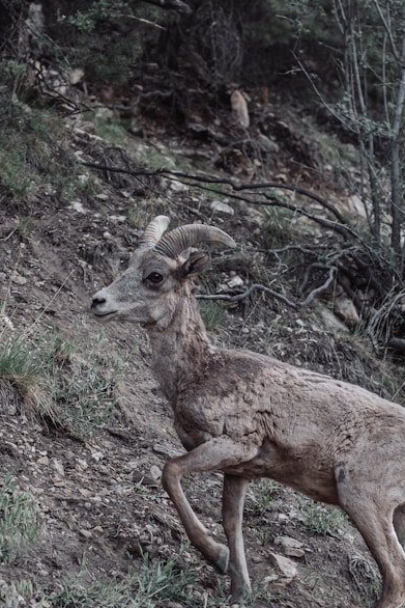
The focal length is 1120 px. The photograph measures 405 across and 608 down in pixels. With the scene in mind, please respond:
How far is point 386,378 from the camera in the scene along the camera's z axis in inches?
371

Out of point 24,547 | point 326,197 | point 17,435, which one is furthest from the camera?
point 326,197

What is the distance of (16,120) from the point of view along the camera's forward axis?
9819 mm

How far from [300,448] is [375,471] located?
1.40ft

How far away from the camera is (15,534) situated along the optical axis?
5686 millimetres

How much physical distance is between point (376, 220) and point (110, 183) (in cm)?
240

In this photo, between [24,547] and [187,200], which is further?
[187,200]

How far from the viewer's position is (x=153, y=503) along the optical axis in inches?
268

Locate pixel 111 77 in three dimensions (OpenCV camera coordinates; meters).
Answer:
(-0.87, -2.15, 10.78)

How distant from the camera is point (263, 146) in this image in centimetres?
1185

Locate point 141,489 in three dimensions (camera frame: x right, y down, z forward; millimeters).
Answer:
(-379, 1146, 6891)

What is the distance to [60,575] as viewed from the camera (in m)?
5.73

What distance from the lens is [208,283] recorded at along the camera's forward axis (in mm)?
9706

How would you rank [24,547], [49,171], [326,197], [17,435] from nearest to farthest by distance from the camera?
[24,547] < [17,435] < [49,171] < [326,197]

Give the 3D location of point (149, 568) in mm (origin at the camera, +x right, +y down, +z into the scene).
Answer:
(-288, 1440, 6055)

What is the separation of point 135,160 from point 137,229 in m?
1.20

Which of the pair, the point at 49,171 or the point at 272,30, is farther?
the point at 272,30

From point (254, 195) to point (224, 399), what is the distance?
489cm

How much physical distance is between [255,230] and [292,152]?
2093mm

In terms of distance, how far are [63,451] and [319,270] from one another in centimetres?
390

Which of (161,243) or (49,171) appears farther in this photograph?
(49,171)

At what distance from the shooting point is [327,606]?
21.8ft

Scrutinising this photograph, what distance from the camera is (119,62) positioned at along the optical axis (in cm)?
1059
